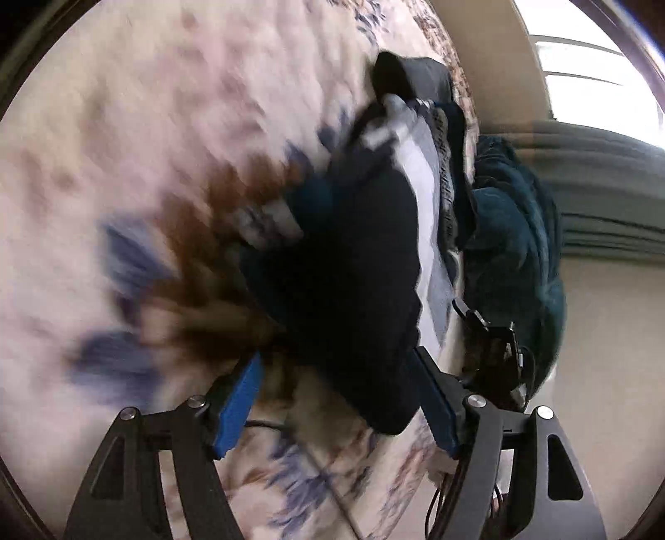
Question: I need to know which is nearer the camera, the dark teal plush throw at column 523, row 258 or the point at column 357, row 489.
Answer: Should be the point at column 357, row 489.

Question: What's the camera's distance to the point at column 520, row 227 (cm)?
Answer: Depth: 48.6 cm.

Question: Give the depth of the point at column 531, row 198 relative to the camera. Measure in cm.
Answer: Around 54.5 cm.

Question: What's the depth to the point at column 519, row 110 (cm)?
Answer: The depth is 83.0 cm.

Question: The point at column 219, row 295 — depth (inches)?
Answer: It's about 4.8 in away.

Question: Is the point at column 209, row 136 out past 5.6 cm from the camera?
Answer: Yes.

